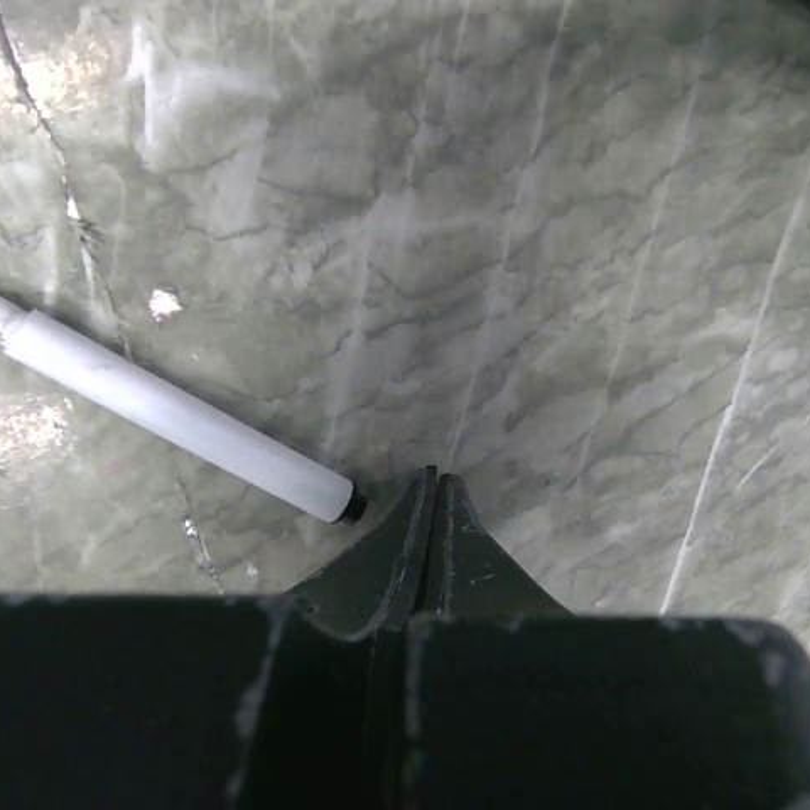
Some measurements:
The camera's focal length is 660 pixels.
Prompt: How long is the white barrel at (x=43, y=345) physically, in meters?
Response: 0.068

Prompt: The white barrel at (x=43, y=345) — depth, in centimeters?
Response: 11.1

